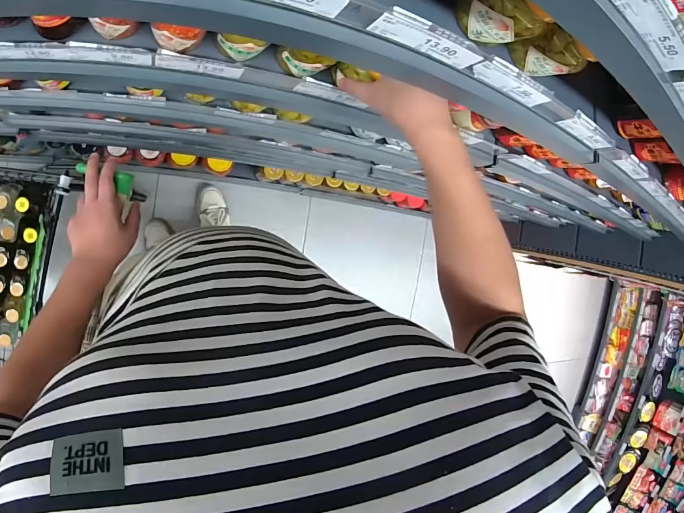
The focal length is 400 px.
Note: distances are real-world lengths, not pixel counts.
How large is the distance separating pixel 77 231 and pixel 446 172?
45.7cm

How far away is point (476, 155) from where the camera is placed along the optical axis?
641mm

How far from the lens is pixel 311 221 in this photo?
1569 mm

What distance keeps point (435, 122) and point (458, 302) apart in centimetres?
19.4

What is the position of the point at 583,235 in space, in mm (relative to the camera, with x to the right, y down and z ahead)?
(892, -75, 1265)

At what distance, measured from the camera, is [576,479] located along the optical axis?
0.203 metres

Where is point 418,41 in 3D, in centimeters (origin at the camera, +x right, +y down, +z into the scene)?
(7.3, -17.3, 29.4)

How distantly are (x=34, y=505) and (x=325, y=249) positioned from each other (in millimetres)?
1513

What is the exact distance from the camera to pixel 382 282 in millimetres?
1704

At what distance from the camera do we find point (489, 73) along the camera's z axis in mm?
328

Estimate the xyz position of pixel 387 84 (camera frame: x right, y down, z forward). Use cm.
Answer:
(5.6, -17.8, 39.7)

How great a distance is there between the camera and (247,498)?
16.4cm

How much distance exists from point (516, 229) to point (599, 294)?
5.424 ft

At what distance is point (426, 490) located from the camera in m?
0.183

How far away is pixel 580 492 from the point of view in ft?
0.639

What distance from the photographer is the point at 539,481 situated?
19.6 cm
